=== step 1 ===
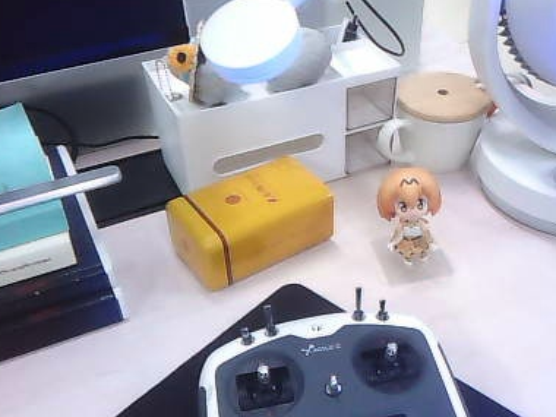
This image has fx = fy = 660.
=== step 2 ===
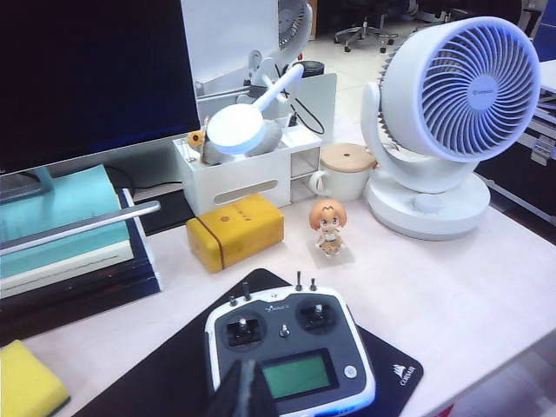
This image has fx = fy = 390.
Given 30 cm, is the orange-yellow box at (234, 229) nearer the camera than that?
No.

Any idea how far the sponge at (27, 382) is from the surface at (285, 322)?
Roughly 28.9 cm.

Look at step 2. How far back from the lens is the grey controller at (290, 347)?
Roughly 43.6 cm.

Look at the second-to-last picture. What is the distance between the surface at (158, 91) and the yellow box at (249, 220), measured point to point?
Roughly 16.7 cm.

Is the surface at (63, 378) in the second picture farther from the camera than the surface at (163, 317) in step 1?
No.

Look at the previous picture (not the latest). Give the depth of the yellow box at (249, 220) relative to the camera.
Roughly 58.9 cm.

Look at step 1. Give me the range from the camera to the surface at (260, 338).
Roughly 47.6 cm.

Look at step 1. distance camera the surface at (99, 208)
Roughly 71.4 cm.

